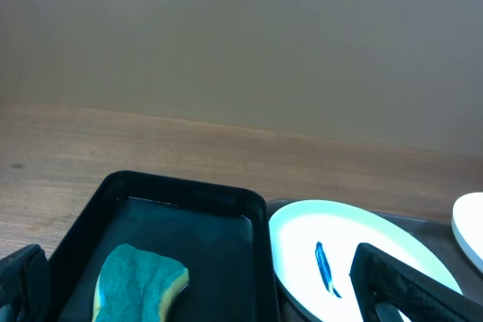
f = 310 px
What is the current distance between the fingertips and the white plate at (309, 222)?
12.2 inches
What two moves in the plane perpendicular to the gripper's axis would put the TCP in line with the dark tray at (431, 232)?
11.4 inches right, 7.3 inches down
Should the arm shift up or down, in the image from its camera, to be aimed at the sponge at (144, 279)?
down
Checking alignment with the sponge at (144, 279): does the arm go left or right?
left
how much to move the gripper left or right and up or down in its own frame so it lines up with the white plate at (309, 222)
5.2 inches right, 6.5 inches down
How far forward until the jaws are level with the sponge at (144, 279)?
4.3 inches
